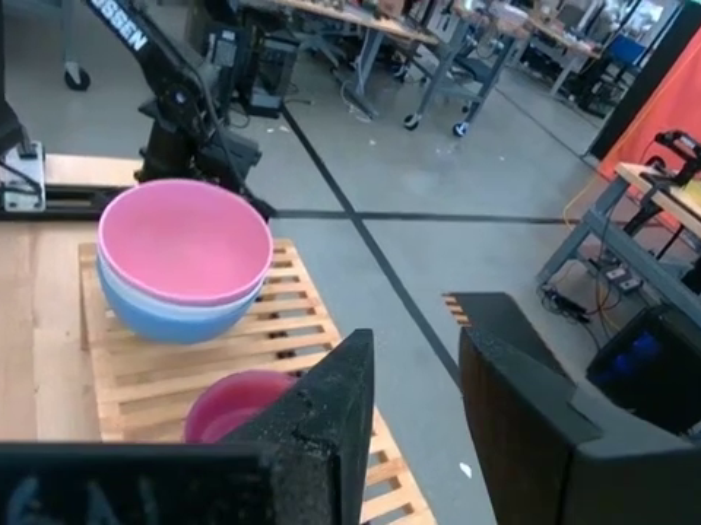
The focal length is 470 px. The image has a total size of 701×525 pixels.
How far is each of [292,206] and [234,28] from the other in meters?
1.198

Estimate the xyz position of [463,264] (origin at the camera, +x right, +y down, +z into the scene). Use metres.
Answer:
(0.641, 0.013, 2.653)

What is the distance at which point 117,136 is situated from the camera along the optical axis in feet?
8.094

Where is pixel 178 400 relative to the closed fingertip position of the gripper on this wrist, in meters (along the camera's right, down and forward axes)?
(-0.169, 0.105, 0.321)

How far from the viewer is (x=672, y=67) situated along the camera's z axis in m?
4.041

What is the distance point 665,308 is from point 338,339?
6.947ft

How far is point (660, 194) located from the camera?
219.5cm

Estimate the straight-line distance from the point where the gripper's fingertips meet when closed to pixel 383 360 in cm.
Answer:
185.1

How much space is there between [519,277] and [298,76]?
2448mm

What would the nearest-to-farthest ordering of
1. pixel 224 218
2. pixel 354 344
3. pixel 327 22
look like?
pixel 354 344, pixel 224 218, pixel 327 22

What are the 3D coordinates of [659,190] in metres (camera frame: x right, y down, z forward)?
(1.485, -0.347, 2.201)

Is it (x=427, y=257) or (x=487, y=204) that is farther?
(x=487, y=204)

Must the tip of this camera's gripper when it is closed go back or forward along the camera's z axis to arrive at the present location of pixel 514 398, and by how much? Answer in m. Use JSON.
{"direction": "back", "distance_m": 0.036}

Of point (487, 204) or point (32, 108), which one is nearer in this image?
point (32, 108)

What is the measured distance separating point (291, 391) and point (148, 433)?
382 mm

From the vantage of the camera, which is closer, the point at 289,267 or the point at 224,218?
the point at 224,218

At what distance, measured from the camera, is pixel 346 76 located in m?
4.112

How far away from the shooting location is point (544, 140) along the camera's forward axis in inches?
197.90

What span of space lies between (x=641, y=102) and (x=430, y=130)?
225.5 cm

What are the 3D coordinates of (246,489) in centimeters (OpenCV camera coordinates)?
(-0.8, 1.7, 3.6)

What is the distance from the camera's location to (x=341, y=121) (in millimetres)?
3524

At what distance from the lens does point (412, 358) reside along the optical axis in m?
1.983

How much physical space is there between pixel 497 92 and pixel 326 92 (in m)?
2.900

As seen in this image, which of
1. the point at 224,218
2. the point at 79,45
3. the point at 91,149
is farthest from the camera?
the point at 79,45

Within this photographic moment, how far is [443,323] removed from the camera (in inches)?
87.04

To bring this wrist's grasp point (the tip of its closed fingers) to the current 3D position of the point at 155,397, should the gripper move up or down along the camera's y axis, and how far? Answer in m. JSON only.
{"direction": "down", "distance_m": 0.101}

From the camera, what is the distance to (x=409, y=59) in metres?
4.334
